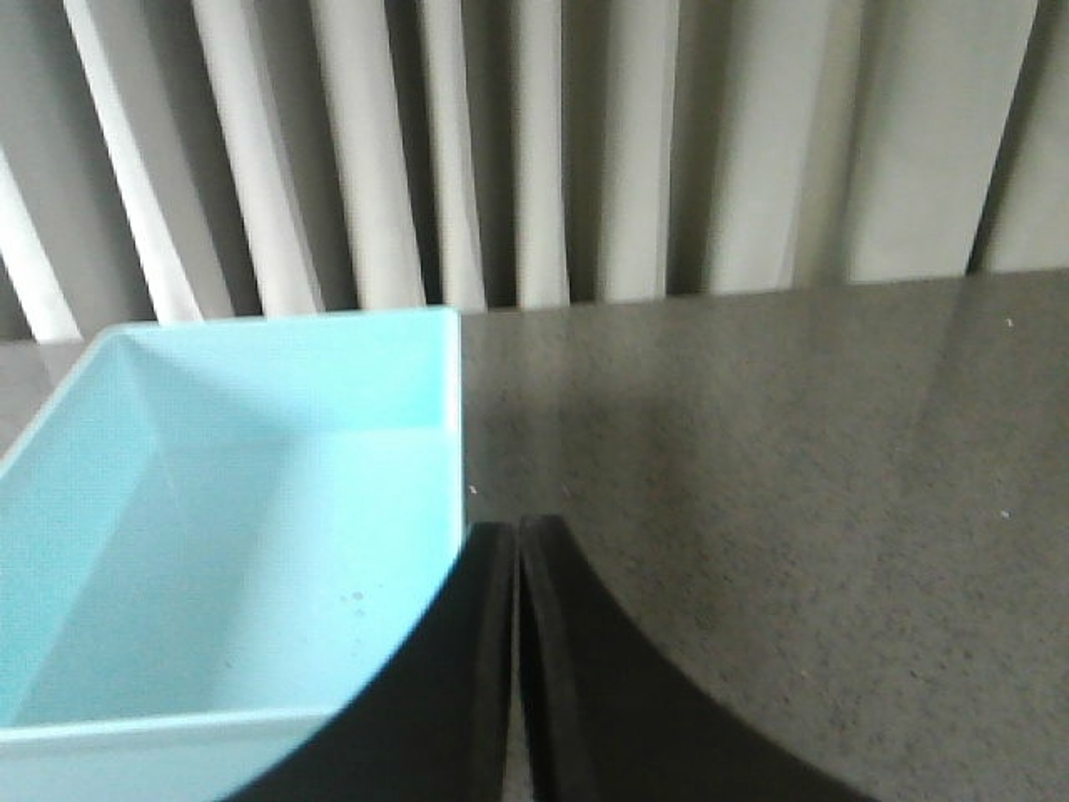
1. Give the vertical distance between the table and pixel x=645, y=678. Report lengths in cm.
Its height is 31cm.
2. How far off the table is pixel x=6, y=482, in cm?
It's 10cm up.
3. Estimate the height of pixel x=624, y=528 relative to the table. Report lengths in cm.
Its height is 0cm.
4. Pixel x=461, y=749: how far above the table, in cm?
It's 31cm up.
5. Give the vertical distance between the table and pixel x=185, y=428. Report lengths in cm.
Its height is 3cm.
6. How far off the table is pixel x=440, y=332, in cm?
It's 9cm up.
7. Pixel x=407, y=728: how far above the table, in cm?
It's 31cm up.
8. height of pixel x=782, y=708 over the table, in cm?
It's 0cm up.
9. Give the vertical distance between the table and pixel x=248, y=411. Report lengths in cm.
Its height is 4cm.
